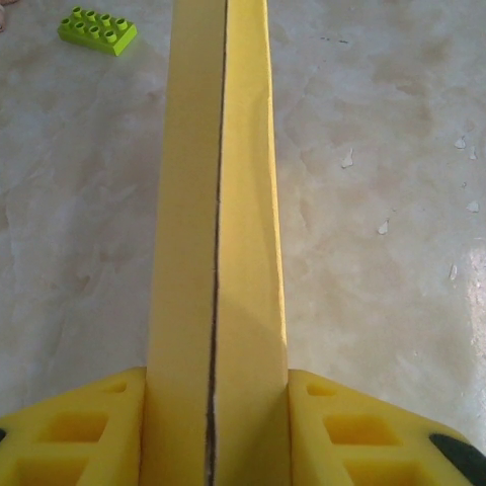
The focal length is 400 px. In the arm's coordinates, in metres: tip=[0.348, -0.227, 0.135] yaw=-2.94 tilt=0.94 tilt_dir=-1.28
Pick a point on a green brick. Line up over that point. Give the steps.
Green brick: at (98, 28)
Where the gripper would land: (216, 391)
Gap right in the picture ≈ -0.112 m
Gap up in the picture ≈ 0.298 m
Picture right, in the arm's axes = (cos(yaw), sin(yaw)) = (cos(-2.94), sin(-2.94)) = (-0.980, -0.200)
Picture up, in the arm's axes = (-sin(yaw), cos(yaw)) = (0.200, -0.980)
Move = gap right · picture right + gap up · picture up = -0.112 · (-0.980, -0.200) + 0.298 · (0.200, -0.980) = (0.169, -0.270) m
New position = tip + move = (0.348, -0.227) + (0.169, -0.270) = (0.517, -0.497) m
Distance to move = √(0.169² + (-0.270)²) = 0.319 m
Lined up to begin with (within 0.02 m)? 0.319 ≥ 0.02, so no
